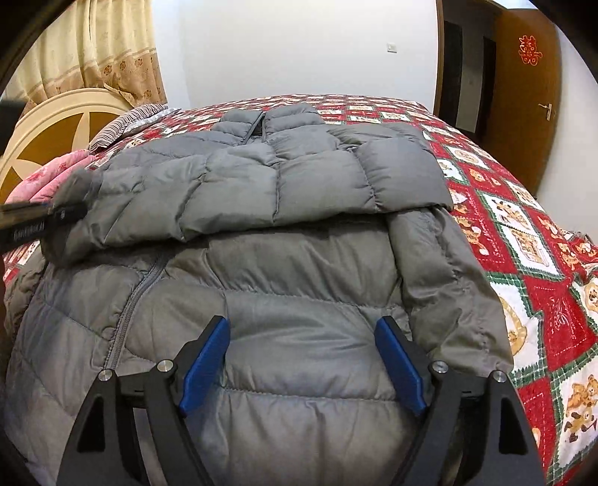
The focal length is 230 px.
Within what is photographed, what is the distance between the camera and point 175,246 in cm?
13.9

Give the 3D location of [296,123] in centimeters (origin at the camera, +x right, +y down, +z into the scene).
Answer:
(-0.7, -20.8, 31.7)

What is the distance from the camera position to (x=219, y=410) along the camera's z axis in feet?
0.228

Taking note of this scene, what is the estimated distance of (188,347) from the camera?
7.7 centimetres

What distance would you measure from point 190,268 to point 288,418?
0.098m

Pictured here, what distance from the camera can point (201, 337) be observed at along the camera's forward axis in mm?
83

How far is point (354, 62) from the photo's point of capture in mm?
1371

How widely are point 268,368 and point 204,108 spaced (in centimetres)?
141.9

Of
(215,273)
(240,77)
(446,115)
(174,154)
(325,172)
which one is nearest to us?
(215,273)

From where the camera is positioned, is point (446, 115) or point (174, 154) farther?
point (446, 115)

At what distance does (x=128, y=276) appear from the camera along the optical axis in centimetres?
12.3

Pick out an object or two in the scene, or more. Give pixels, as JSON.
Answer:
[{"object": "bed", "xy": [524, 232]}]

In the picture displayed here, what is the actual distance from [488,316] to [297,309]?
99 mm

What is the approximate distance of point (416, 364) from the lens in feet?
0.225

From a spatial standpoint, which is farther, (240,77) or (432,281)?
(240,77)

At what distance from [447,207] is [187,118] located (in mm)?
1023

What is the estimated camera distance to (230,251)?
0.413ft

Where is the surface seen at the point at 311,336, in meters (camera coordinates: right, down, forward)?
(0.004, 0.036, 0.100)
